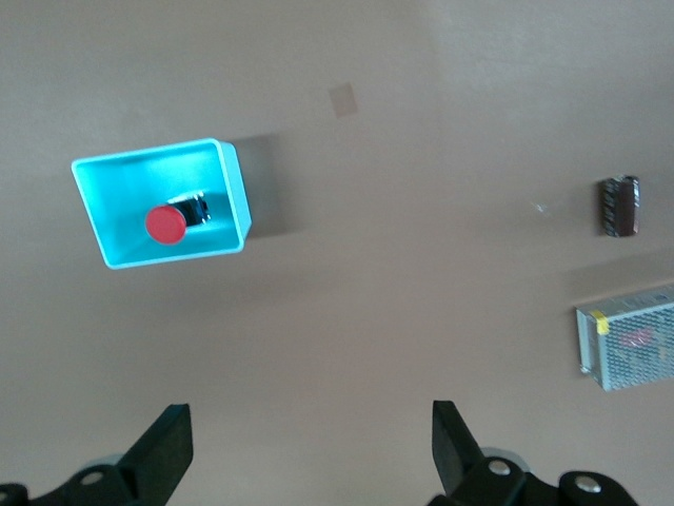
1. Which way should the cyan box at x=120, y=185 slide to reach the farther side edge of the photo, left or right?
Right.
2. Suppose the photo fades out column by column, beginning on the left. Is the red button at x=164, y=221 gone before the middle of the picture?
Yes.
